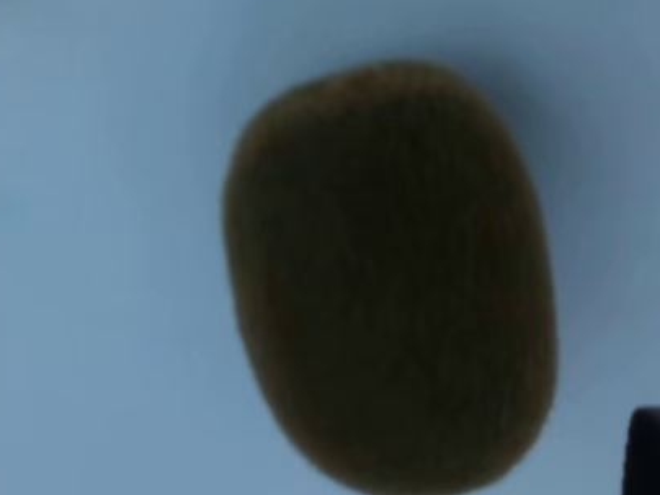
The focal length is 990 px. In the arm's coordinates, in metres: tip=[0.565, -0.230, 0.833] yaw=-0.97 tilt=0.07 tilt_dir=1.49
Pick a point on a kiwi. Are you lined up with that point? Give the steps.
Kiwi: pixel (392, 280)
Where the gripper would land: (294, 278)
Error right in the picture ~ 0.017 m
Error up in the picture ~ 0.002 m
Picture right, in the arm's axes = (cos(yaw), sin(yaw)) = (cos(-0.97), sin(-0.97)) = (0.565, -0.825)
Picture up, in the arm's axes = (-sin(yaw), cos(yaw)) = (0.825, 0.565)
Move = error right * picture right + error up * picture up = 0.017 * (0.565, -0.825) + 0.002 * (0.825, 0.565) = (0.011, -0.013) m
New position = tip + move = (0.565, -0.230) + (0.011, -0.013) = (0.576, -0.243) m
Length of the move = sqrt(0.011**2 + (-0.013)**2) = 0.017 m
Lined up (within 0.02 m)? 0.017 < 0.02, so yes
